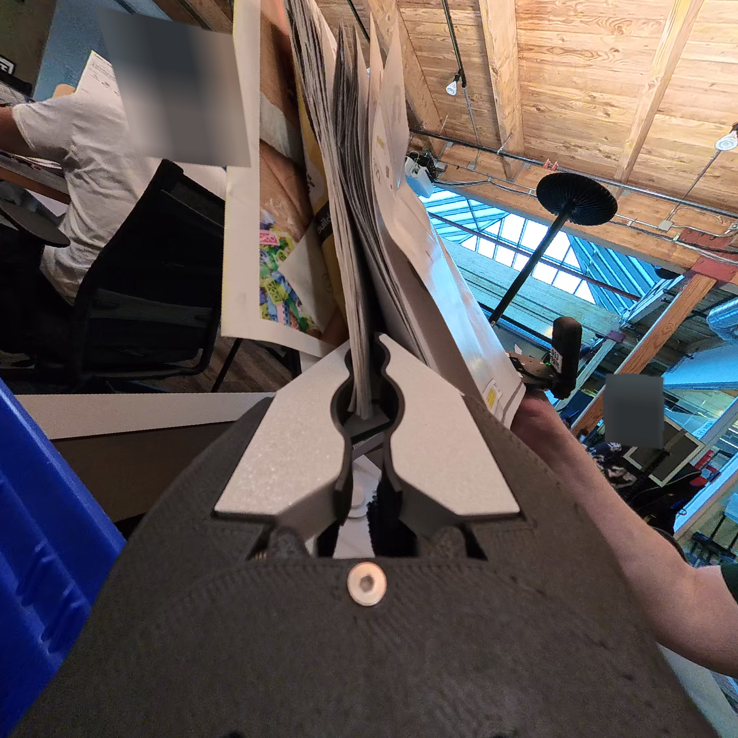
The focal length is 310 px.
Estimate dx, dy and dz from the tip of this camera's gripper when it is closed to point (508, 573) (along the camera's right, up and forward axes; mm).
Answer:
(23, -49, -101)

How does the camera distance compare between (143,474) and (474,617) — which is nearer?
(474,617)

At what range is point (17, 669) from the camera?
123 millimetres

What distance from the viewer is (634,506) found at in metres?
1.80

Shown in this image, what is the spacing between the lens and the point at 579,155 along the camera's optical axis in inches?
140.85

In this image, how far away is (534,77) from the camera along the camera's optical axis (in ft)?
9.74

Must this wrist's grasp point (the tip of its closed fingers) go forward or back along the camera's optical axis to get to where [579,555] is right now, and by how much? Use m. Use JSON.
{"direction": "back", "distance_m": 0.095}

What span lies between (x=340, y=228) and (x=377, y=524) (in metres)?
0.33

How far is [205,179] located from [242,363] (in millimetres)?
1407

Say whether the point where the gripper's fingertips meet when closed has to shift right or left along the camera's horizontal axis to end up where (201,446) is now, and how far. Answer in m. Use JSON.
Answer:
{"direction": "left", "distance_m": 0.181}

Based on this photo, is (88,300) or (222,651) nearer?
(222,651)

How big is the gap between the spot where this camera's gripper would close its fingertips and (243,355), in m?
2.36

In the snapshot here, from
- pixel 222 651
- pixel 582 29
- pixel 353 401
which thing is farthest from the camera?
pixel 582 29

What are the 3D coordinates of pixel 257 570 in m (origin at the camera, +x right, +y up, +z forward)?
(-0.018, -0.033, 0.051)

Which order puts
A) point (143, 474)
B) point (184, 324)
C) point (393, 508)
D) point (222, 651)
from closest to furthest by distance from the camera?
point (222, 651) → point (393, 508) → point (143, 474) → point (184, 324)

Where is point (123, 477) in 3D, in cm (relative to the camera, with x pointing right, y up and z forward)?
(-20.3, -9.0, 25.6)

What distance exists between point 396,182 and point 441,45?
449.8cm

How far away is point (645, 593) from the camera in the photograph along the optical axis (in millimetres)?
410

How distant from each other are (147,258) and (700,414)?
22.068 ft

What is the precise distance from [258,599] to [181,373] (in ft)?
4.26

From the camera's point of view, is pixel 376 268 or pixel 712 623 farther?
pixel 712 623

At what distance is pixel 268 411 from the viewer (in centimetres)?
8.9

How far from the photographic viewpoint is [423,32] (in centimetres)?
318.5

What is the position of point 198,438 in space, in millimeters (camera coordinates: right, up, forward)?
(-188, -77, 342)

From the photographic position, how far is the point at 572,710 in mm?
38

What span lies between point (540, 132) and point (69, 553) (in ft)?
16.12

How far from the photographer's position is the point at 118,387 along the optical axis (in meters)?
1.11
